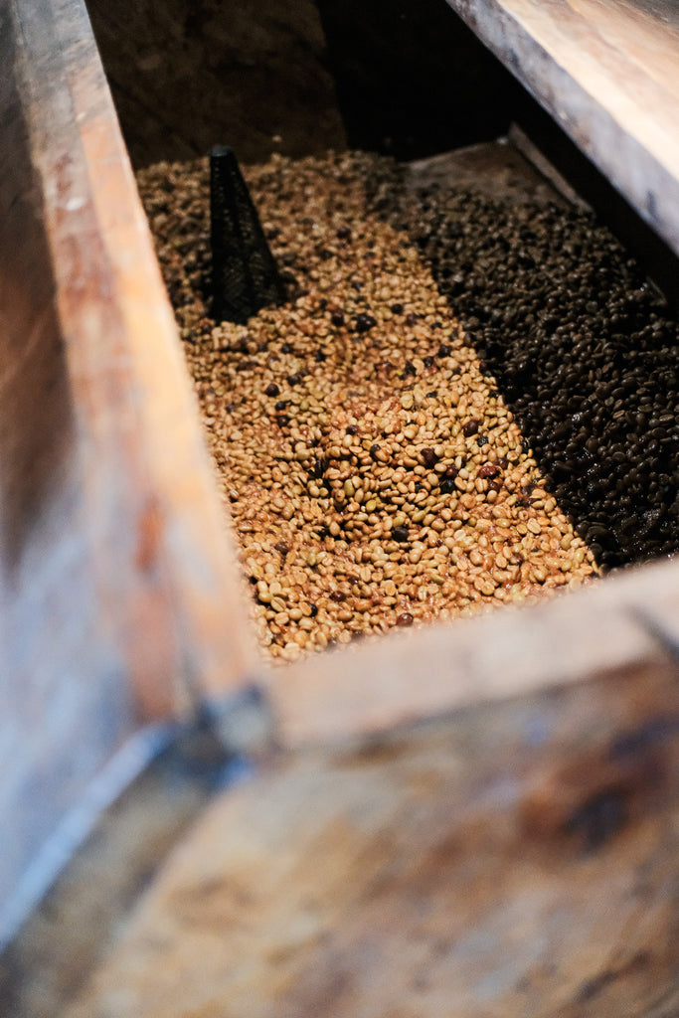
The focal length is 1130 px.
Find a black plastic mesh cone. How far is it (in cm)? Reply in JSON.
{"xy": [239, 246], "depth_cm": 107.9}
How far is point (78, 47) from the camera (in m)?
0.776
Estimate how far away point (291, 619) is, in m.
0.838
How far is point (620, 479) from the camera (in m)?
0.916
